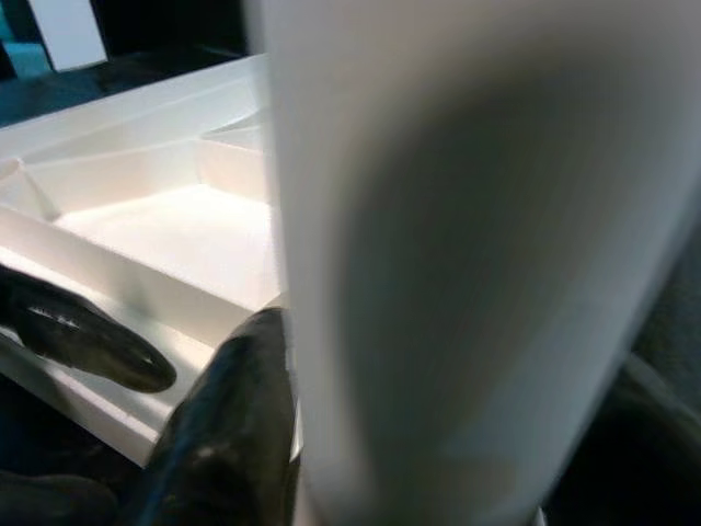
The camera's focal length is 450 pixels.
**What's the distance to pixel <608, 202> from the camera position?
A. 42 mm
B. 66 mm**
B. 66 mm

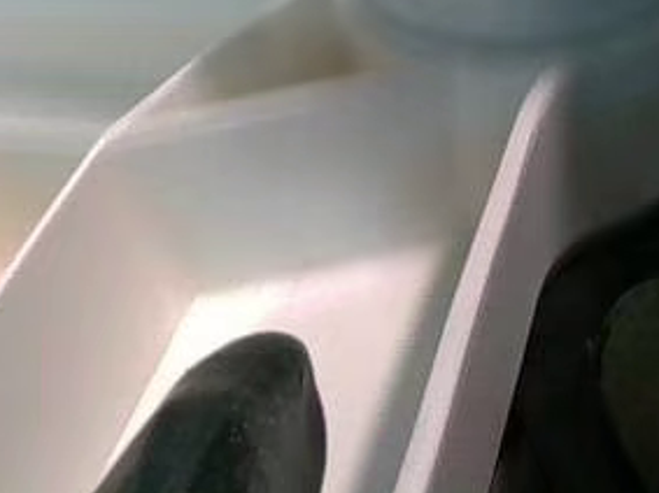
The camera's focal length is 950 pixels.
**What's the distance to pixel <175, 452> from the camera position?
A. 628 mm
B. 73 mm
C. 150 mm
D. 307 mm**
B. 73 mm

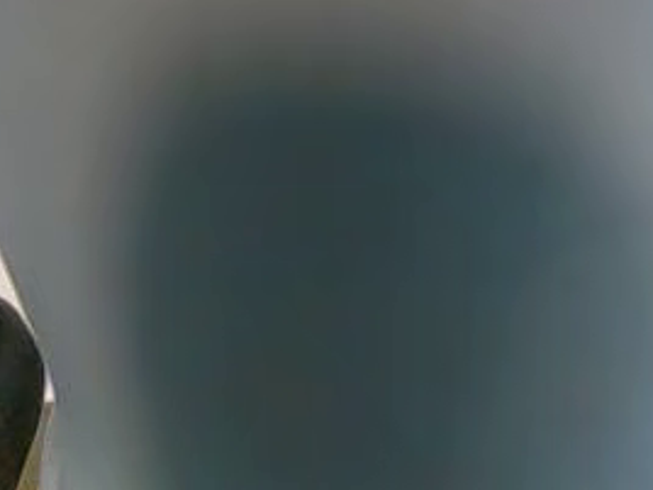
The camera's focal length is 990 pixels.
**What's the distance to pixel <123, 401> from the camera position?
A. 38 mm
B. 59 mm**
B. 59 mm

